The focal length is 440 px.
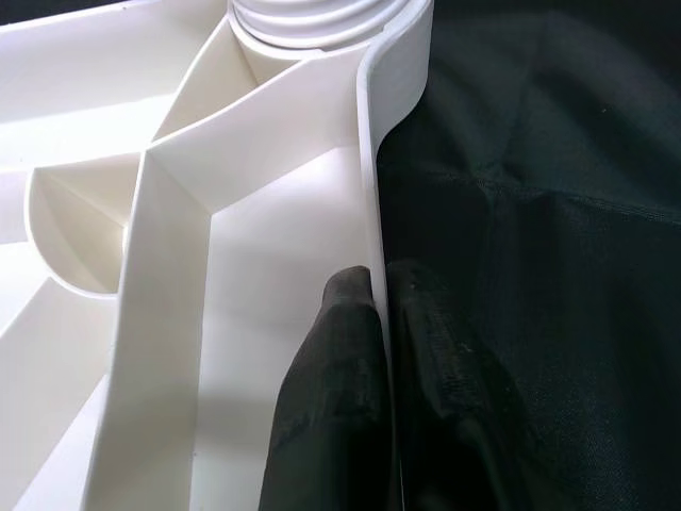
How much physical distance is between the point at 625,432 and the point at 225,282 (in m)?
0.12

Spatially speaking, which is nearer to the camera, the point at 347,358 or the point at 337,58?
the point at 347,358

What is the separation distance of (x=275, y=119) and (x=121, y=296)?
0.07 meters

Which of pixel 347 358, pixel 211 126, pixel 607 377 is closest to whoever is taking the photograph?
pixel 347 358

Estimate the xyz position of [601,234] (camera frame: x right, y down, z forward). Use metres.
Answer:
(0.071, -0.006, 0.119)

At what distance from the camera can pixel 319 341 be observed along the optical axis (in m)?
0.07

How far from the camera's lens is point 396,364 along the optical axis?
71 millimetres

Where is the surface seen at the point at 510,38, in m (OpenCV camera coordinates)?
(0.059, -0.078, 0.154)

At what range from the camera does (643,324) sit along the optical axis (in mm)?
105

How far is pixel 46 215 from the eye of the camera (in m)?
0.14

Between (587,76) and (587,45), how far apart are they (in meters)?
0.01

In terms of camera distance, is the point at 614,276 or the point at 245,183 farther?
the point at 245,183

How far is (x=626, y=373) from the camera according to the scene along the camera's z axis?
100 mm

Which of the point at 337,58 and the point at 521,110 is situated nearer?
the point at 337,58

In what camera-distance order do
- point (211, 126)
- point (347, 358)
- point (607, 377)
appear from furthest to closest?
point (211, 126) → point (607, 377) → point (347, 358)

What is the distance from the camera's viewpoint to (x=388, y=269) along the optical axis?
0.285 ft

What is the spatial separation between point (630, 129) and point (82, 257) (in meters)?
0.18

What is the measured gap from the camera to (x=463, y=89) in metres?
0.15

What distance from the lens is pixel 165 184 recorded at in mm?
134

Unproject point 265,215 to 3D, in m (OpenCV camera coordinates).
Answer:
(-0.027, -0.013, 0.148)

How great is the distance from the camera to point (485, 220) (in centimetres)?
12.7

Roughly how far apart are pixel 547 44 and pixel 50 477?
0.21 metres

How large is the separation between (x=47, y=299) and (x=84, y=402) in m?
0.04
